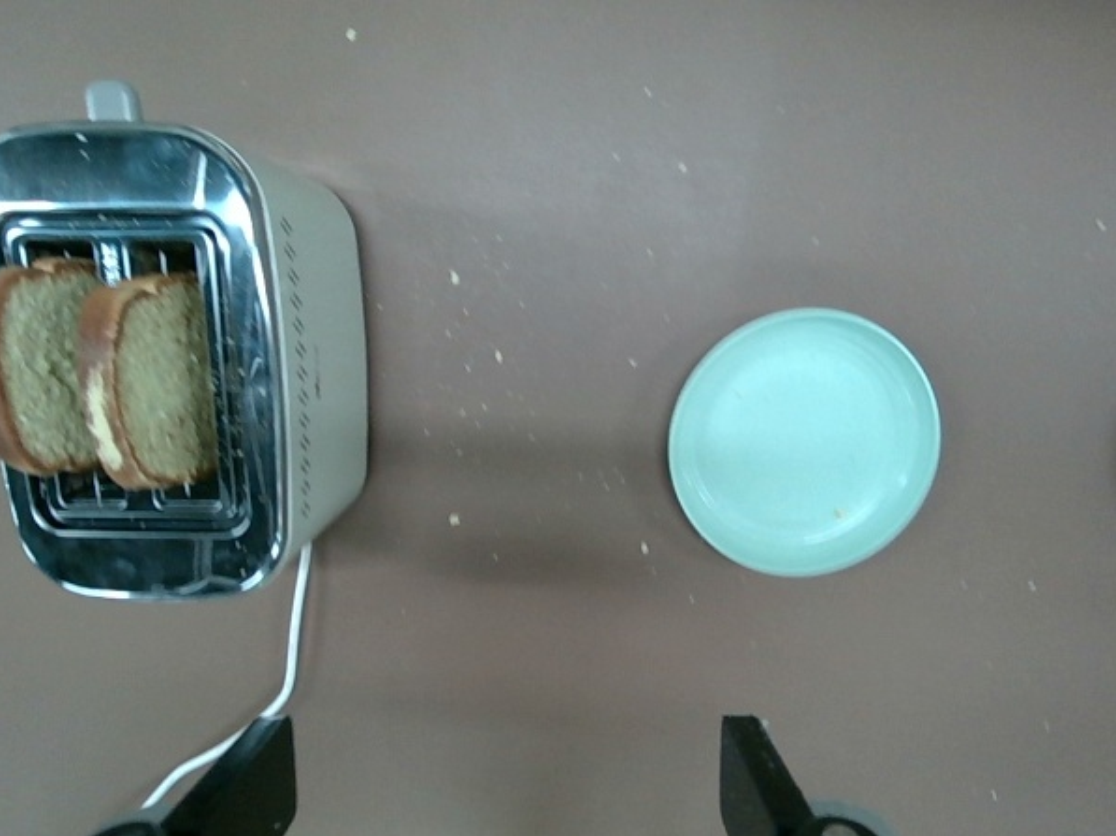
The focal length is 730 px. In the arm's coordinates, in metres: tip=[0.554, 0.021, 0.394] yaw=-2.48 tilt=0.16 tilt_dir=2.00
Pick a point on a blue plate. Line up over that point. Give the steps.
Blue plate: at (804, 429)
Going straight down, the gripper lands at: (561, 411)
Offset right in the image ≈ 0.182 m
Offset up in the image ≈ -0.015 m
Image right, in the arm's axes = (cos(yaw), sin(yaw)) = (cos(-2.48), sin(-2.48)) = (-0.789, -0.614)
Image up, in the arm's axes = (-sin(yaw), cos(yaw)) = (0.614, -0.789)
Move = offset right × image right + offset up × image up = 0.182 × (-0.789, -0.614) + (-0.015) × (0.614, -0.789) = (-0.153, -0.100) m
New position = tip + move = (0.554, 0.021) + (-0.153, -0.100) = (0.401, -0.079) m
Distance to move = √((-0.153)² + (-0.100)²) = 0.183 m
Already lined up (within 0.02 m)? 0.183 ≥ 0.02, so no
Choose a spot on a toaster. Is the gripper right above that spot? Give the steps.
Toaster: at (131, 195)
Going straight down, the gripper lands at: (561, 411)
Offset right in the image ≈ -0.200 m
Offset up in the image ≈ 0.142 m
Image right, in the arm's axes = (cos(yaw), sin(yaw)) = (cos(-2.48), sin(-2.48)) = (-0.789, -0.614)
Image up, in the arm's axes = (-sin(yaw), cos(yaw)) = (0.614, -0.789)
Move = offset right × image right + offset up × image up = -0.200 × (-0.789, -0.614) + 0.142 × (0.614, -0.789) = (0.245, 0.011) m
New position = tip + move = (0.554, 0.021) + (0.245, 0.011) = (0.799, 0.032) m
Distance to move = √(0.245² + 0.011²) = 0.245 m
Lined up (within 0.02 m)? 0.245 ≥ 0.02, so no
